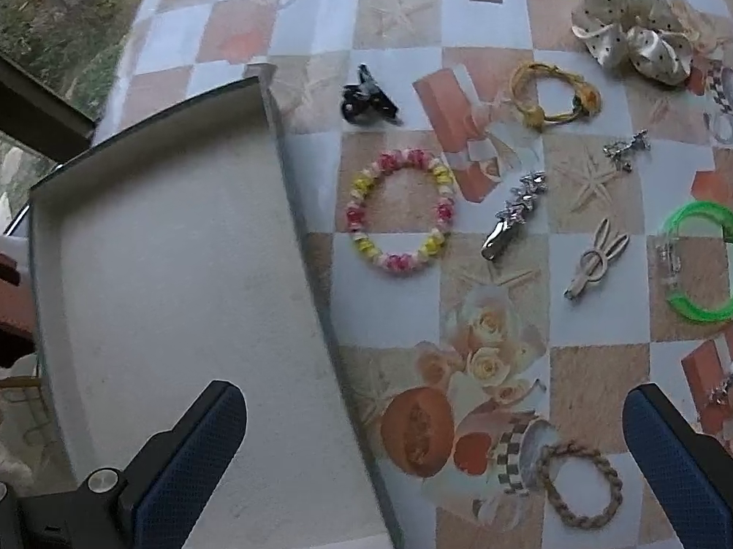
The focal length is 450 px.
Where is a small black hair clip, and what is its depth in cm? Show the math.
Location: (363, 98)
Edge pixels: (345, 119), (382, 90)
Size in the image = √((382 − 345)² + (119 − 90)²) = 47 px
Real size ≈ 2.9 cm
Distance = focal length × real size / size in the image = 450 × 2.9 / 47 = 27.8 cm
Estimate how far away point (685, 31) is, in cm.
28.9
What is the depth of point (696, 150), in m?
0.269
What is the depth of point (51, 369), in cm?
22.0
